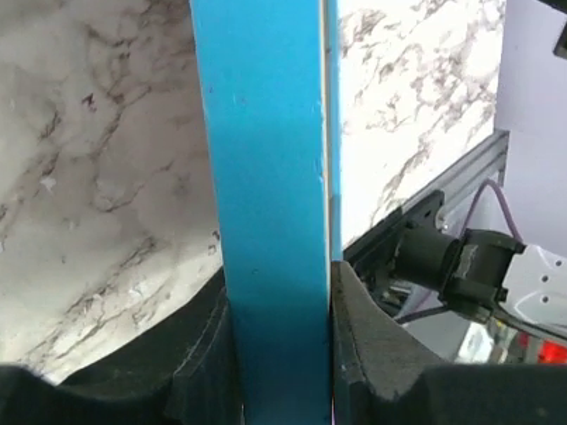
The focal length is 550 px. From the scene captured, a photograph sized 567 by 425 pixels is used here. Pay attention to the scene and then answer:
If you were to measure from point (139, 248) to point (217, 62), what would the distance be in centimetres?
26.8

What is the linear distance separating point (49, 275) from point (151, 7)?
153 millimetres

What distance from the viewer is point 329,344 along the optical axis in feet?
0.367

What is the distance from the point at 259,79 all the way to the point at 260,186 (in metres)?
0.019

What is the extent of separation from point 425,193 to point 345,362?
588mm

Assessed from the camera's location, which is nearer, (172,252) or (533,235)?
(172,252)

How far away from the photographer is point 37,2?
254 mm

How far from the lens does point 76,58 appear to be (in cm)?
27.6

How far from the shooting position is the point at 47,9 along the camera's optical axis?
0.258 metres

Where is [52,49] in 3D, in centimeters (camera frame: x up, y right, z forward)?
(7.7, -11.0, 26.6)

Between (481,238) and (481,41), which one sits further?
(481,41)

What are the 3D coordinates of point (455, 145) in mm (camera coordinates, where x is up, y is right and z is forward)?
(84, 216, 682)

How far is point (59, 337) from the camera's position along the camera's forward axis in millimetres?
315

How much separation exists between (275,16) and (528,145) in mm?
782

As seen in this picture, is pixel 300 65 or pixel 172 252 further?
pixel 172 252

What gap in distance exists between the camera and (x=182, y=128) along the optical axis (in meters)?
0.340

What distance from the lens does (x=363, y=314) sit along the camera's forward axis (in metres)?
0.102

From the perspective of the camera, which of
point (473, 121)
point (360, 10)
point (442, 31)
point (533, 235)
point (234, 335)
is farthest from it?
point (533, 235)

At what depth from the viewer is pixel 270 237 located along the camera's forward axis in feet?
0.330

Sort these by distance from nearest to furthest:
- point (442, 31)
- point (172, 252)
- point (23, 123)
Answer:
point (23, 123)
point (172, 252)
point (442, 31)

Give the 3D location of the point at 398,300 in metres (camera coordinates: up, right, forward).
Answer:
(-0.103, 0.136, 0.646)

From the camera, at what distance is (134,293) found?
348 mm

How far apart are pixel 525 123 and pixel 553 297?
1.239ft
